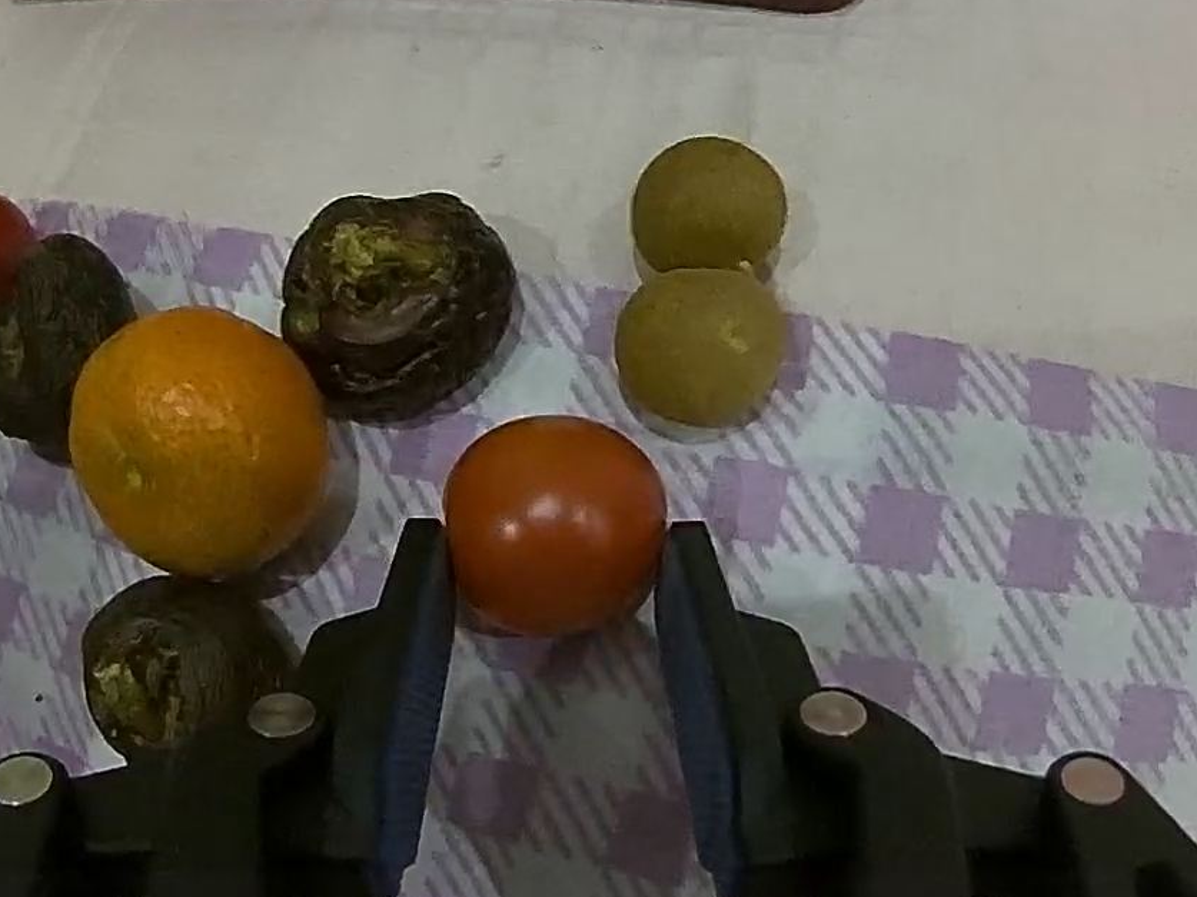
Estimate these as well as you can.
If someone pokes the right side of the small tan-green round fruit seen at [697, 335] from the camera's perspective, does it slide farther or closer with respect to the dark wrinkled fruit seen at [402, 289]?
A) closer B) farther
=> A
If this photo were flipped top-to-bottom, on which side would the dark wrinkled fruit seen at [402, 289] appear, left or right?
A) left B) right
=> A
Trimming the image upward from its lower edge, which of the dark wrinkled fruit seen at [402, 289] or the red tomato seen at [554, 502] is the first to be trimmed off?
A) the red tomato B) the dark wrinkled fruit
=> A
